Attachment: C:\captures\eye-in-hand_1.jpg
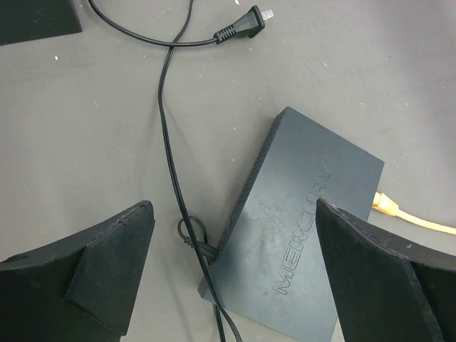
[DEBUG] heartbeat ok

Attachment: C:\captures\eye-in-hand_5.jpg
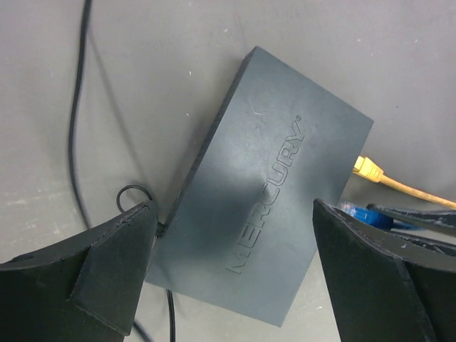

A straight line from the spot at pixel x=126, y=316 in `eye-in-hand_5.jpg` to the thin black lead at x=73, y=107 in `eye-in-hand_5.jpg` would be 12.8 centimeters long.
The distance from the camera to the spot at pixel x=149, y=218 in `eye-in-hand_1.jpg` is 14.5 centimeters.
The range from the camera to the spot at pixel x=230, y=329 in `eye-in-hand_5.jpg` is 20.7 centimeters.
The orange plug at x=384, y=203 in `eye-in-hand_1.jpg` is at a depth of 24.0 centimeters.
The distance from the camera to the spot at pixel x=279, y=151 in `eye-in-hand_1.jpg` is 21.5 centimeters.
